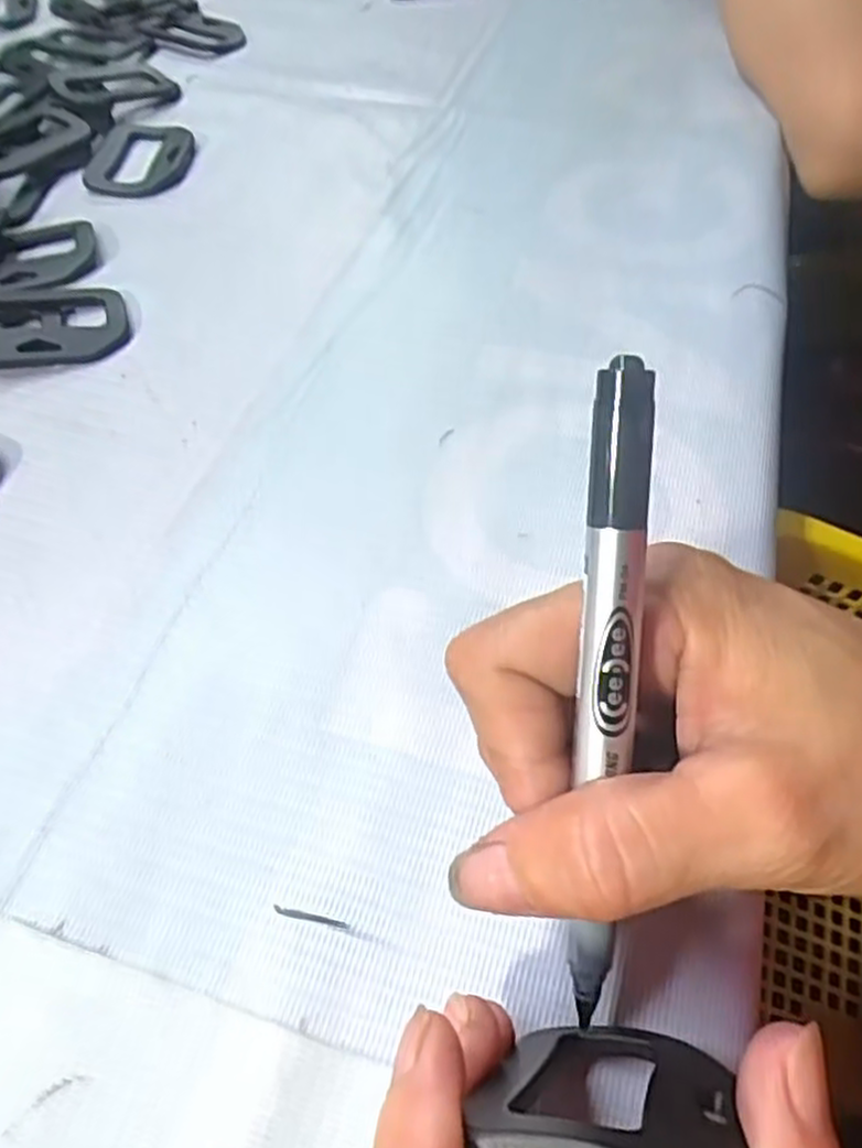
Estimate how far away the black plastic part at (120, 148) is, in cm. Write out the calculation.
Edge pixels: (88, 161), (193, 161)
Actual size ≈ 4.9 cm
Size in pixels = 193 - 88 = 105 px
Focal length ≈ 810 px
Depth = focal length · actual size / size in pixels = 810 · 4.9 / 105 = 37.8 cm
